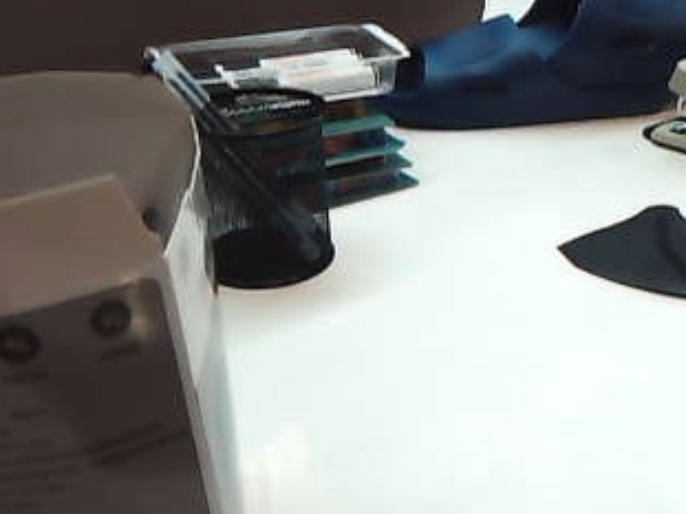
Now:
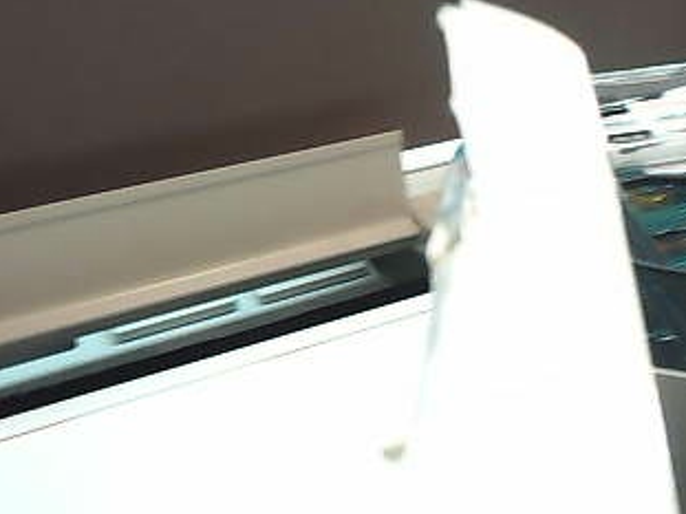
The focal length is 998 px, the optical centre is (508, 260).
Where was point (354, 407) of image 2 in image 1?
hidden
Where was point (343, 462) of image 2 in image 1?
out of view
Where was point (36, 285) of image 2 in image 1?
out of view
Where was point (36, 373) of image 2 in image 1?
out of view
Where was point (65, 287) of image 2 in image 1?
out of view
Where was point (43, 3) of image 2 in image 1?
out of view
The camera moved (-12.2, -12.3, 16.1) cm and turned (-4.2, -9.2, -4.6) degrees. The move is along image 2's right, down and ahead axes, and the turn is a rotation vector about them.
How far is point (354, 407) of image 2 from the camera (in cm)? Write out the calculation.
In image 1: hidden, so can't triangulate
Estimated depth ≈ 47.9 cm
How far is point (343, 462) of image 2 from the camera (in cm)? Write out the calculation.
In image 1: out of view, so can't triangulate
Estimated depth ≈ 44.6 cm
